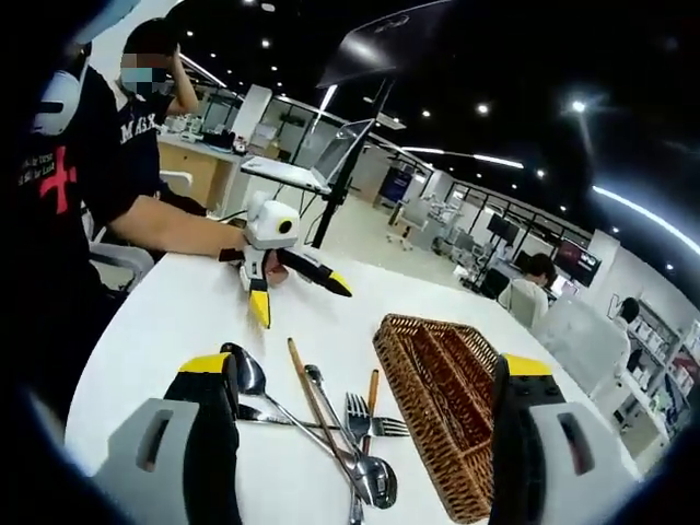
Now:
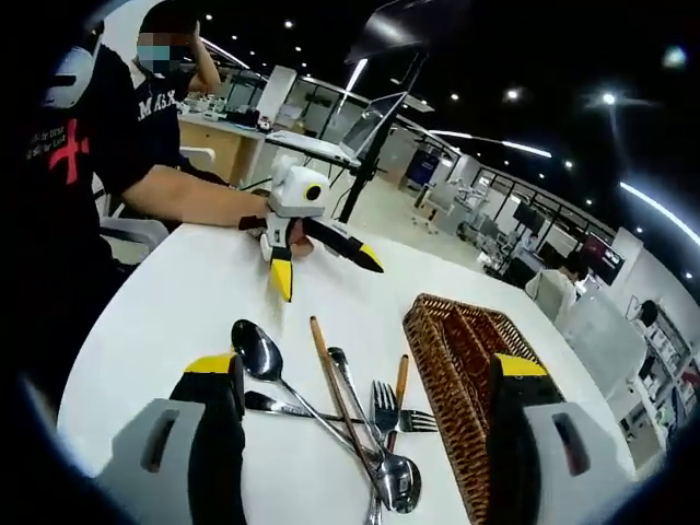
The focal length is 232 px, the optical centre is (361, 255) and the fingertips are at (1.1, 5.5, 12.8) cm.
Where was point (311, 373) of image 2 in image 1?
[291, 388]
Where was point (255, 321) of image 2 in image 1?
[239, 343]
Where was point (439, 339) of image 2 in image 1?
[404, 354]
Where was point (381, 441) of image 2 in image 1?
[356, 444]
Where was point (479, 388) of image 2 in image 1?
[448, 397]
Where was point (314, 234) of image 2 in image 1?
[288, 263]
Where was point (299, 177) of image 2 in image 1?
[271, 212]
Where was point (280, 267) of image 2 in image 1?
[258, 297]
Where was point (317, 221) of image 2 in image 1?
[290, 251]
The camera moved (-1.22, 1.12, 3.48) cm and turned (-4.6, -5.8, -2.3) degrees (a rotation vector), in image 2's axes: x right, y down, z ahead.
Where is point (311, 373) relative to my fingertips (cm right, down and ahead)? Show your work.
Match in image 1: (291, 388)
Lens distortion: too large to triangulate
Depth by eye ≈ 21.7 cm
Right of the camera ≈ -5.3 cm
Down from the camera ≈ 12.5 cm
From the fingertips = (right, down, depth) − fingertips = (-5.3, 12.5, 21.7) − (1.1, 5.5, 12.8) = (-6.4, 7.0, 8.9) cm
Between the fingers? no
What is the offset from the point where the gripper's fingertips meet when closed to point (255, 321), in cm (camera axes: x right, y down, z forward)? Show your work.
Match in image 1: (239, 343)
Lens distortion: too large to triangulate
Depth by eye ≈ 24.0 cm
Right of the camera ≈ -12.3 cm
Down from the camera ≈ 7.6 cm
From the fingertips = (right, down, depth) − fingertips = (-12.3, 7.6, 24.0) − (1.1, 5.5, 12.8) = (-13.4, 2.1, 11.2) cm
Between the fingers? no
